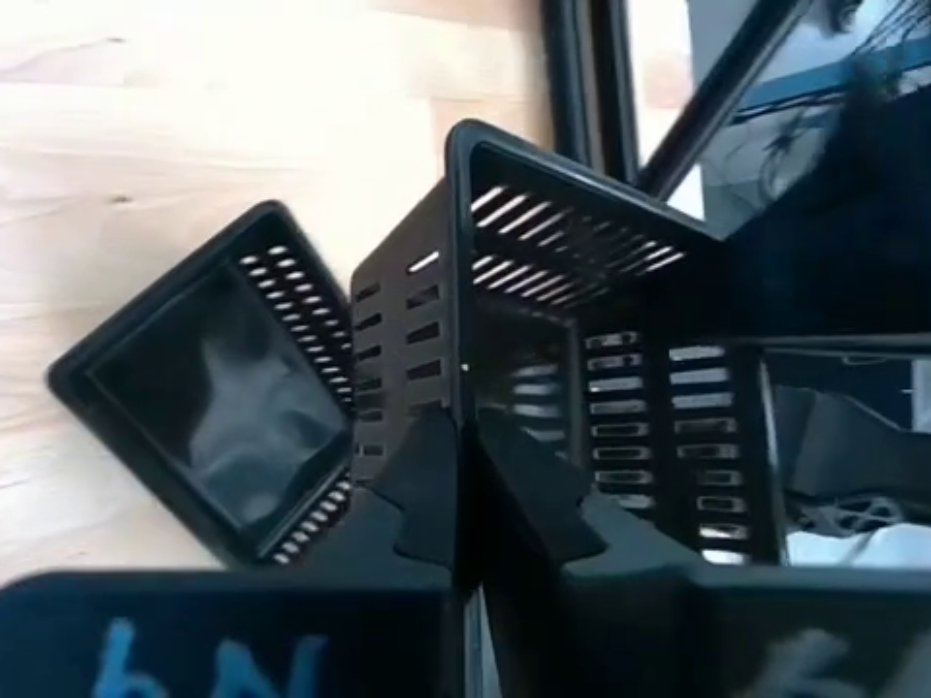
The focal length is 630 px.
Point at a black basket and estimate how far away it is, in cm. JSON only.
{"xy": [503, 320], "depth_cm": 20.6}
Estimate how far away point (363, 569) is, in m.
0.059
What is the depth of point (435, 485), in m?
0.078
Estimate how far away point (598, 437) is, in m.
0.215
